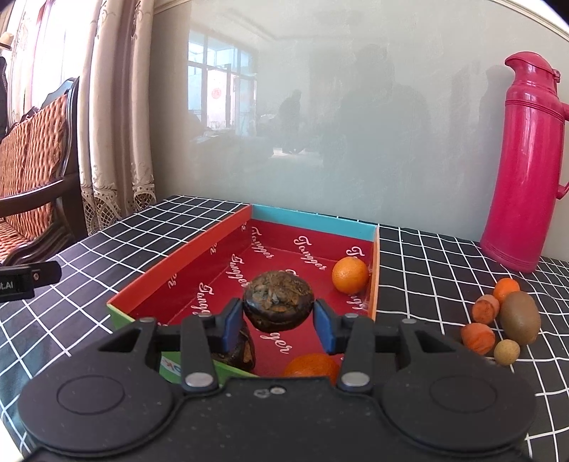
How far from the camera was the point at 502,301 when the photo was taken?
0.669ft

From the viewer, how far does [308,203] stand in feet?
1.770

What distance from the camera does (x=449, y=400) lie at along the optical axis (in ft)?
0.140

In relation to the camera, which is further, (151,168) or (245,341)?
(151,168)

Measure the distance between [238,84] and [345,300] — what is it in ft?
1.579

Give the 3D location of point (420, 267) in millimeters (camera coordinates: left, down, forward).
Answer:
(-192, 36, 325)

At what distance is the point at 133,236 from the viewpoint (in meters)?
0.373

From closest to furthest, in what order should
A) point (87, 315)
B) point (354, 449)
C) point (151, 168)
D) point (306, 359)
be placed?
point (354, 449) < point (306, 359) < point (87, 315) < point (151, 168)

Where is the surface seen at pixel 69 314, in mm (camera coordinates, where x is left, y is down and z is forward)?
(215, 75, 201)

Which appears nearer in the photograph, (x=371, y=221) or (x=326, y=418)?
(x=326, y=418)

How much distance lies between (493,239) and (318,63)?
17.88 inches

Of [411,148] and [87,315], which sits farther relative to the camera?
[411,148]

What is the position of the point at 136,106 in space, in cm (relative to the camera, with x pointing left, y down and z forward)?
(33.7, -32.0, 50.1)

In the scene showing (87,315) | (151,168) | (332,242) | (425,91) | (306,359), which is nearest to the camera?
(306,359)

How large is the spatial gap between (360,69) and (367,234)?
0.329 meters

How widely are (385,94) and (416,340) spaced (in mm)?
473

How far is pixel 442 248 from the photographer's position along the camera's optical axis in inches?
14.81

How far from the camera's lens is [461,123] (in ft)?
1.207

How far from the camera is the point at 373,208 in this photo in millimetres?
494

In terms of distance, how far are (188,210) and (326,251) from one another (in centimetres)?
29.1

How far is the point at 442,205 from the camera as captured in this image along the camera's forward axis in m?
0.439

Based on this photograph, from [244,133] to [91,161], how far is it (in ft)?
1.244

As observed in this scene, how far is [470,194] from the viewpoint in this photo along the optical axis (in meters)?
0.408
